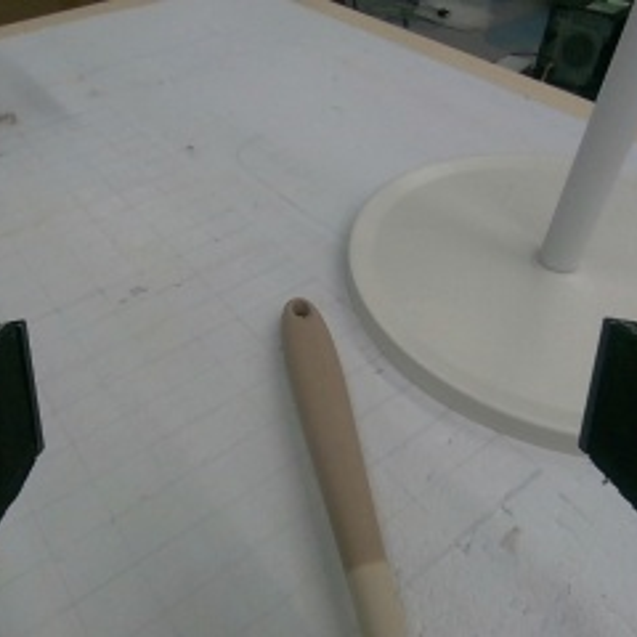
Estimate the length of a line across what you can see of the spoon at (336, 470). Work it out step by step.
True span ~ 1.8 cm
Opposite edges: (315, 476), (364, 463)
Span in pixels = sqrt((364 - 315)**2 + (476 - 463)**2) = 51 px
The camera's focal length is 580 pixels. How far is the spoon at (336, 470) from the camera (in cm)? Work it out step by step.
Distance from the camera = focal length * true span / span in pixels = 580 * 1.8 / 51 = 20.5 cm
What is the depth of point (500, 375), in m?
0.23
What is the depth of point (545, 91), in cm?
43.7
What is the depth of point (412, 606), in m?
0.18
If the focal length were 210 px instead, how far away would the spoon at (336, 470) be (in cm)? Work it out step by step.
Distance from the camera = focal length * true span / span in pixels = 210 * 1.8 / 51 = 7.4 cm
